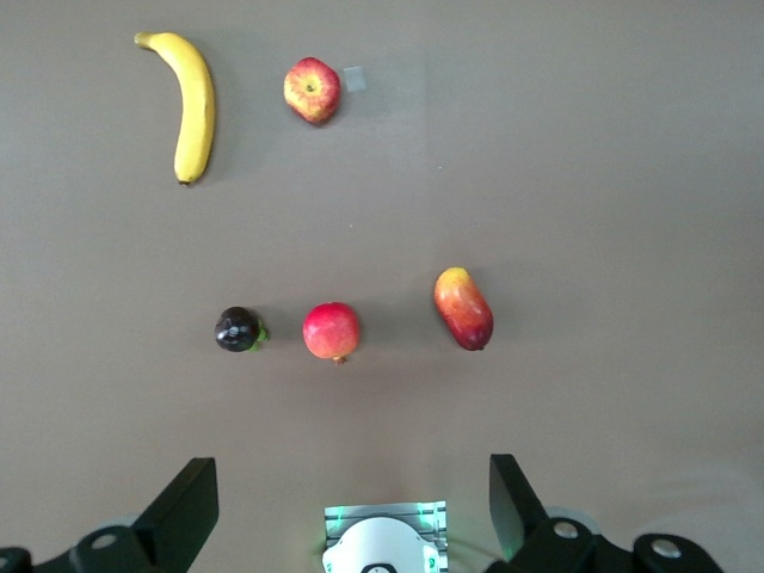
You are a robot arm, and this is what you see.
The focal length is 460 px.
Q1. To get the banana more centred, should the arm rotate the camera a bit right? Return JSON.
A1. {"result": "no"}

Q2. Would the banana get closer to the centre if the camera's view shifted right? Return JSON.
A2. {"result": "no"}

